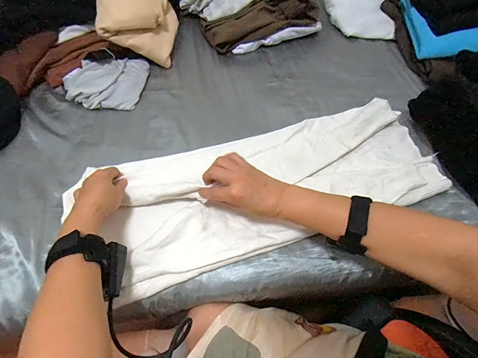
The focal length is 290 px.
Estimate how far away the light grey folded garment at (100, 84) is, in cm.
60.0
